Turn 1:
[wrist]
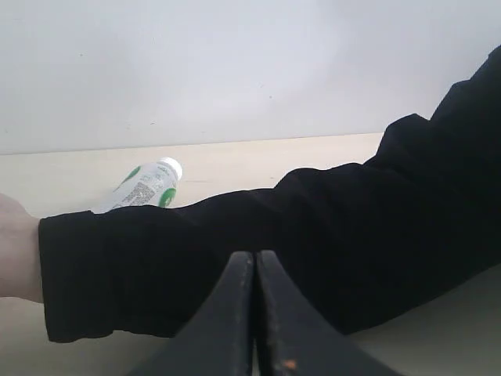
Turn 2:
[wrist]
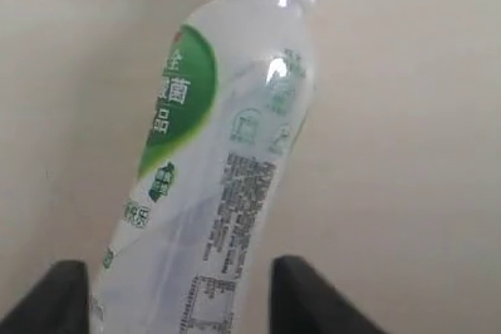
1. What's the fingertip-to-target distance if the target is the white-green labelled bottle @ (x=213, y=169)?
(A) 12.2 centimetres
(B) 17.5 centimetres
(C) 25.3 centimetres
(A)
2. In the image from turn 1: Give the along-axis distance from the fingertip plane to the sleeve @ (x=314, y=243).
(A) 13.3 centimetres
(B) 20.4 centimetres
(A)
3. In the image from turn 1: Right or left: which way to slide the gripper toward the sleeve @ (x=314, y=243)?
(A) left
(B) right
(B)
